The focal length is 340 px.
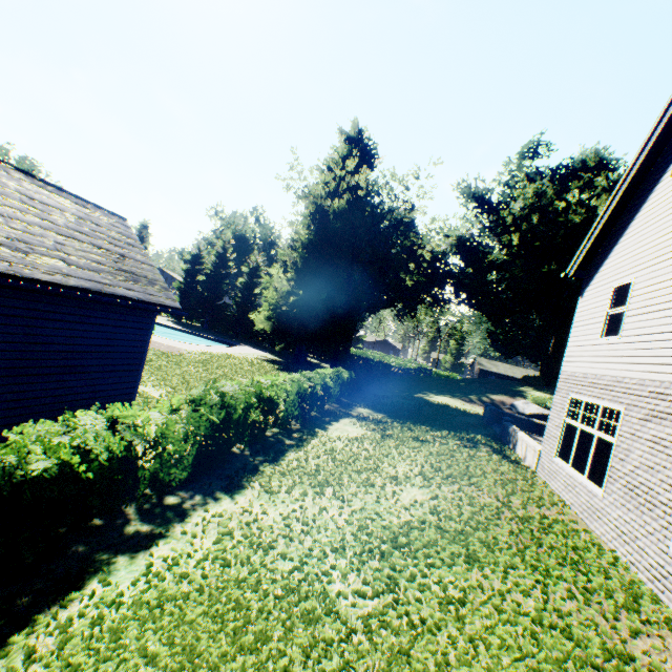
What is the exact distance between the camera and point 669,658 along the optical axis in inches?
161

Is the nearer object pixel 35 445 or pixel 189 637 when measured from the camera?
pixel 189 637

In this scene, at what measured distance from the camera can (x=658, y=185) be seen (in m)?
8.34

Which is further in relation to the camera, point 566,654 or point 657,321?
point 657,321

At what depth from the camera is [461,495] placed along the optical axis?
788cm

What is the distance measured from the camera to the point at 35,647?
3.17 m

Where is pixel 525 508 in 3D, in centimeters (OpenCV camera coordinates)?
(432, 393, 765)

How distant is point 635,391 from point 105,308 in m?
12.1

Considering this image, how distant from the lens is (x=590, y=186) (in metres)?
37.4

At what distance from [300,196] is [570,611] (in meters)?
29.4

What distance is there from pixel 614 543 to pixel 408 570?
4800 millimetres

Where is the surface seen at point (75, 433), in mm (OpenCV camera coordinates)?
(-3931, 1463, 5062)

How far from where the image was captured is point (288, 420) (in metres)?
11.9

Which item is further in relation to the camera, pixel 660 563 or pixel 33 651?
pixel 660 563

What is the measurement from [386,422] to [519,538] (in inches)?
409

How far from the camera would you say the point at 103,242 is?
8859 mm

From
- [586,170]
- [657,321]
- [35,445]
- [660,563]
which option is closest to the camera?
[35,445]

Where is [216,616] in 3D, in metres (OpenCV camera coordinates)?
(-1.35, 3.19, 3.81)

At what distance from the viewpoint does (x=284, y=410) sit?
37.8 ft

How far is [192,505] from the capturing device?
20.1 ft

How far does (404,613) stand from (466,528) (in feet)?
9.50

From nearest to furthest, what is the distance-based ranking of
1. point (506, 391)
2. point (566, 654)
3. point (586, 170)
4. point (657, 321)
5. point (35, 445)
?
1. point (566, 654)
2. point (35, 445)
3. point (657, 321)
4. point (506, 391)
5. point (586, 170)

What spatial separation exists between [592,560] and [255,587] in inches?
231
